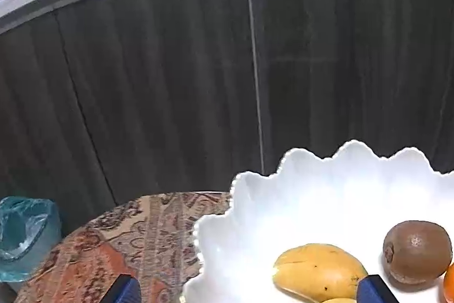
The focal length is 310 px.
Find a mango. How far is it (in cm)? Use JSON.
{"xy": [317, 272], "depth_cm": 22.2}
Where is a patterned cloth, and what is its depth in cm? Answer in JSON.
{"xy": [150, 255], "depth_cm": 29.5}
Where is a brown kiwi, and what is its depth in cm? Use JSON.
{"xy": [417, 253], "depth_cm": 21.0}
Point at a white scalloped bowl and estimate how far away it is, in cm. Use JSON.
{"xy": [353, 174], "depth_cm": 30.0}
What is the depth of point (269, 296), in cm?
24.2
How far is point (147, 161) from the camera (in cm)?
71.2
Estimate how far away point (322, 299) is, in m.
0.216
